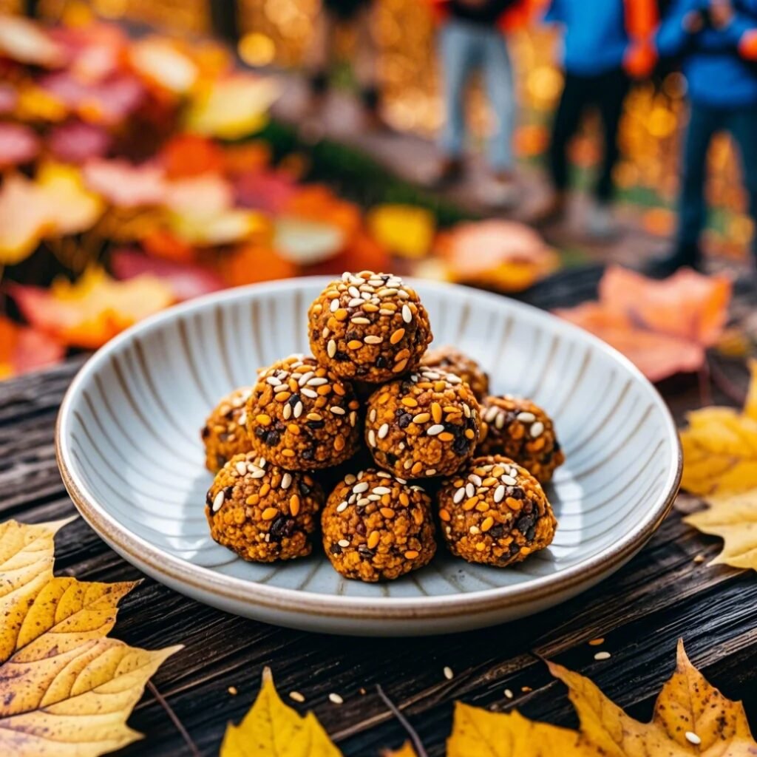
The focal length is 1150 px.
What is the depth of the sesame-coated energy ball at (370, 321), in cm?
35.0
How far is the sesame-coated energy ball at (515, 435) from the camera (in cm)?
38.7
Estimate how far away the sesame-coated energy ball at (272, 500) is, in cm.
35.1
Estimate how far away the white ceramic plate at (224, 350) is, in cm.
39.8
